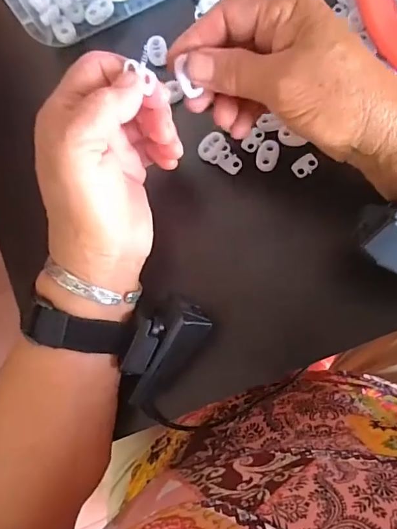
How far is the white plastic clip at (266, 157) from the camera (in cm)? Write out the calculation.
Endpoints: (267, 139), (267, 172)
Physical span ≈ 2.4 cm
Span in the image = 172 − 139 = 33 px
Focal length ≈ 440 px
Distance = focal length × physical span ÷ span in the image = 440 × 2.4 ÷ 33 = 32.0 cm
